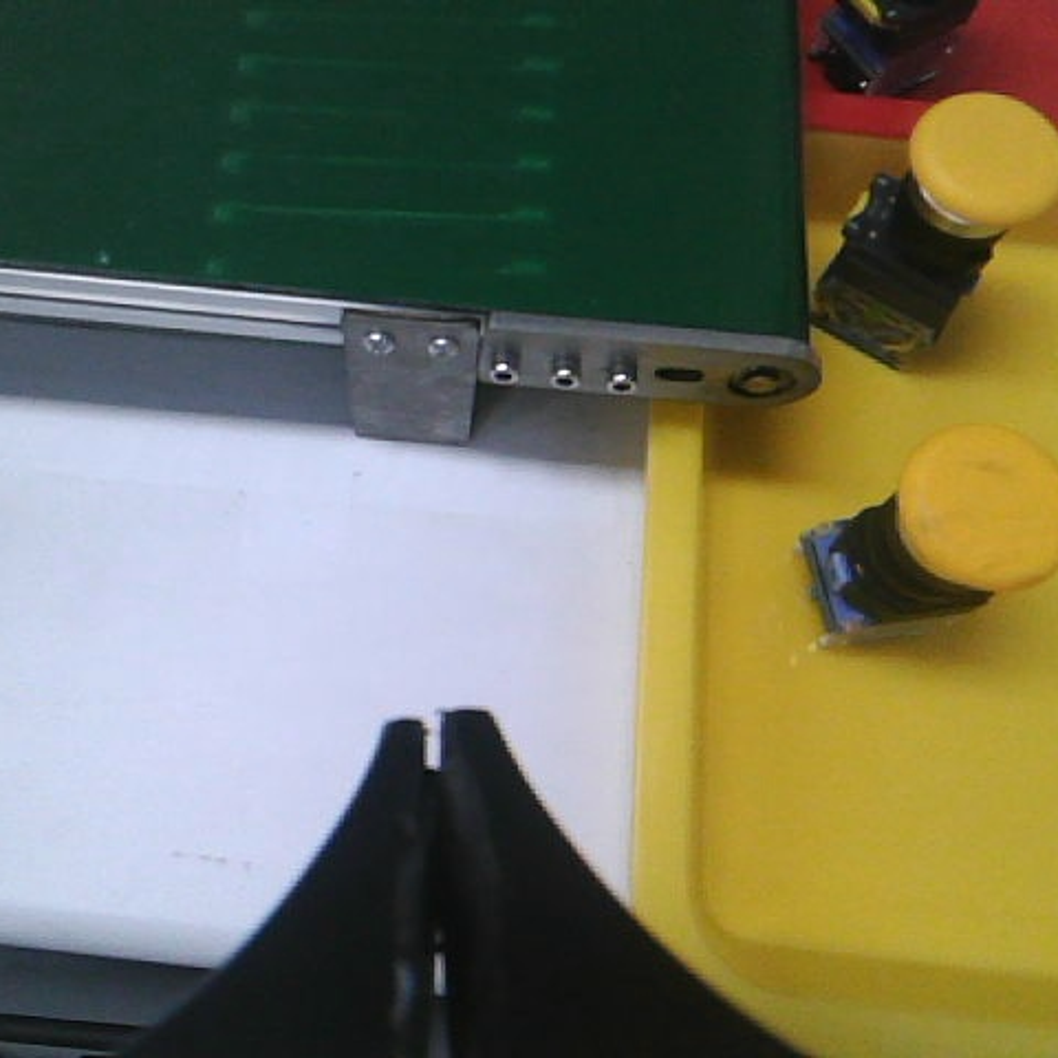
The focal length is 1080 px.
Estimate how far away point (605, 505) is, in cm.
31.5
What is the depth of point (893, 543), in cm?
25.5
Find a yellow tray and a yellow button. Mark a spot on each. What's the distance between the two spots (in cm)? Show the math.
Yellow tray: at (893, 832), depth ~ 28.4 cm
Yellow button: at (986, 508), depth ~ 23.7 cm
Difference across the image ~ 8.4 cm
Depth difference = 28.4 - 23.7 = 4.7 cm
Distance = sqrt(difference across the image**2 + depth difference**2) = sqrt(8.4**2 + 4.7**2) = 9.6 cm
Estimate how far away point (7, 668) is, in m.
0.29
